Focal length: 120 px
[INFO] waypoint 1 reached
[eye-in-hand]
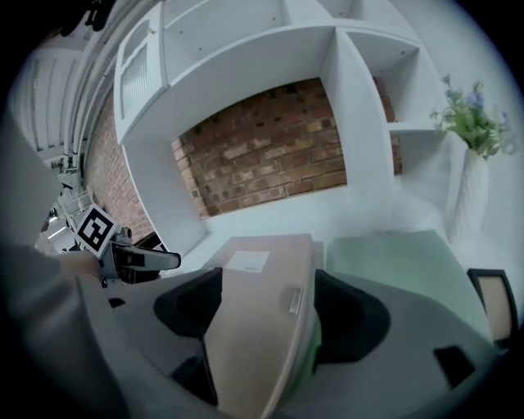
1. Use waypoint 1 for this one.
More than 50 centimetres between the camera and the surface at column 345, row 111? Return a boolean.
False
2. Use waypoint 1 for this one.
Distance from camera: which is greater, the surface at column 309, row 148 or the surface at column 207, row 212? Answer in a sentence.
The surface at column 207, row 212, it's more distant.
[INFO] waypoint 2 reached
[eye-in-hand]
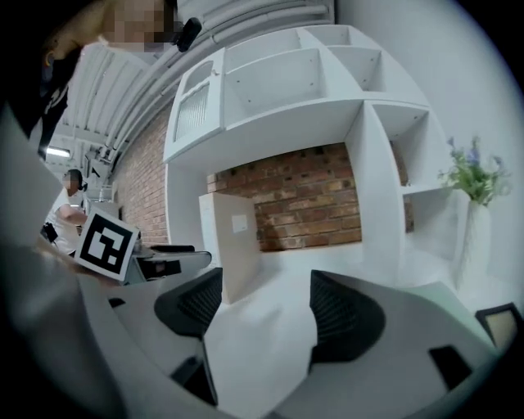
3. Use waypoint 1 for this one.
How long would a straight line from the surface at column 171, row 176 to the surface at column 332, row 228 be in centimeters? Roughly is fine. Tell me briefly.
Best guess: 69 centimetres.
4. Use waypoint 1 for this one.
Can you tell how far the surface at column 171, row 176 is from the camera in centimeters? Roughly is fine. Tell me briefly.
Roughly 47 centimetres.
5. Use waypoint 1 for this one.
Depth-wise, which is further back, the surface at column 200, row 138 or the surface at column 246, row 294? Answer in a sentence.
The surface at column 200, row 138 is further.
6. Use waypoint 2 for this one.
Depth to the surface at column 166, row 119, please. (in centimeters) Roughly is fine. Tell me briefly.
About 93 centimetres from the camera.
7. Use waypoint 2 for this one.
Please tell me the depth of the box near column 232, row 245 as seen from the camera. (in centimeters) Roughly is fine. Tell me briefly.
Approximately 36 centimetres.
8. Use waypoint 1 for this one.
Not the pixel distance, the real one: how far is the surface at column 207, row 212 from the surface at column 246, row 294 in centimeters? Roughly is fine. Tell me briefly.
Best guess: 59 centimetres.
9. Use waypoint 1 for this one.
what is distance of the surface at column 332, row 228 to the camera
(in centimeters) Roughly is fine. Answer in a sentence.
The depth is 40 centimetres.
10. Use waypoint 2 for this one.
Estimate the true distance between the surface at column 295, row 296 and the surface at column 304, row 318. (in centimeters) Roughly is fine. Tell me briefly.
9 centimetres
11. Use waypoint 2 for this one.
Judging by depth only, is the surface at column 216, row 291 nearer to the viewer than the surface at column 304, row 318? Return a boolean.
True
